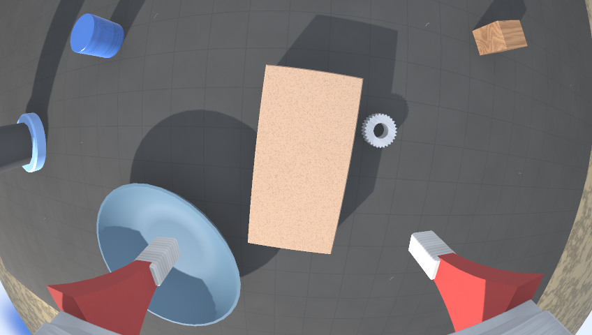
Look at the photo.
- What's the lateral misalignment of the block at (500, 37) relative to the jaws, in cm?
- 18.4 cm right or so.
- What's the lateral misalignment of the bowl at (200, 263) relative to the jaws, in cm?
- 10.2 cm left or so.
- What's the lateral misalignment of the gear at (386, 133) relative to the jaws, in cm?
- 8.0 cm right or so.
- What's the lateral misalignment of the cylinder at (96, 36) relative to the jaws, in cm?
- 18.5 cm left or so.
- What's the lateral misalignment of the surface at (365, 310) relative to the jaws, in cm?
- 8.6 cm right or so.
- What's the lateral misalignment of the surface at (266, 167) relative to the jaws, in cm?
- 2.0 cm left or so.
